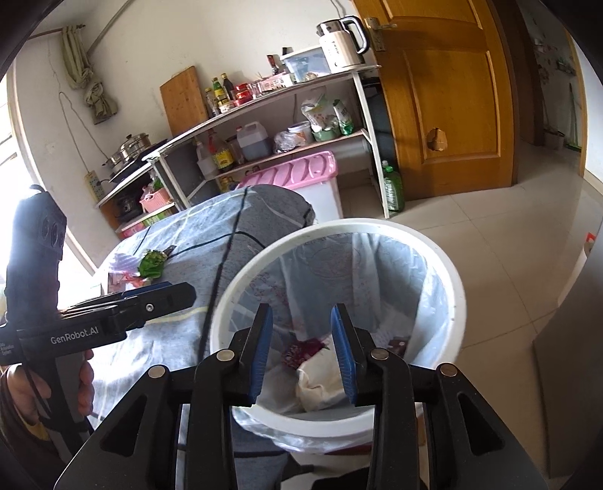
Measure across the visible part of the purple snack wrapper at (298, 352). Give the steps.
True span ≈ 4.9 cm
Edge pixels: (285, 363), (317, 338)
Apparent span = √((317 - 285)² + (363 - 338)²) = 41 px
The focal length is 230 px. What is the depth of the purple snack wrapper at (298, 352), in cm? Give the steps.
Distance = focal length · true span / apparent span = 230 · 4.9 / 41 = 27.5 cm
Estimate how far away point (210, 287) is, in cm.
27.1
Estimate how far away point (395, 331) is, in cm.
30.7
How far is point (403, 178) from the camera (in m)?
1.069
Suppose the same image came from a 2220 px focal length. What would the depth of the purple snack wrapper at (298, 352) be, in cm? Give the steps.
Distance = focal length · true span / apparent span = 2220 · 4.9 / 41 = 265.3 cm
